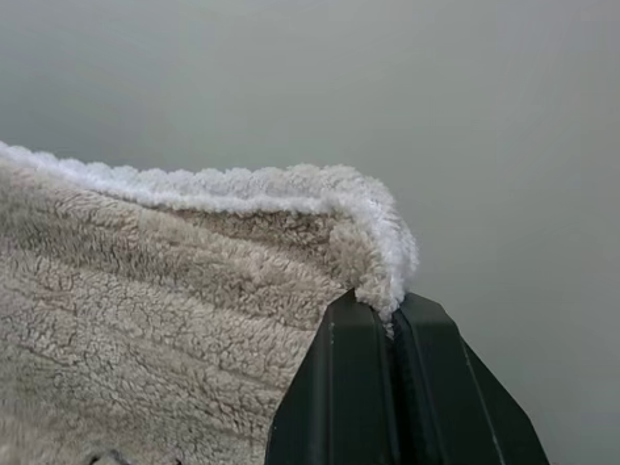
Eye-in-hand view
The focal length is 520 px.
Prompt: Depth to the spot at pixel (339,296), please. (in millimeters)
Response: ~98 millimeters.

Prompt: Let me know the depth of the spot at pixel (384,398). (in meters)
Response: ~0.067 meters.

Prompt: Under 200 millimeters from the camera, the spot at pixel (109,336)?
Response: Yes.

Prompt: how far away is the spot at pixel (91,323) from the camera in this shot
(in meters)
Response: ~0.120 meters.

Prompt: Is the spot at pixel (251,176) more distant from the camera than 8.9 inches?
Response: No.

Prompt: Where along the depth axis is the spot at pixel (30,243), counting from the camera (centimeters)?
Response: ~12.6 centimeters.

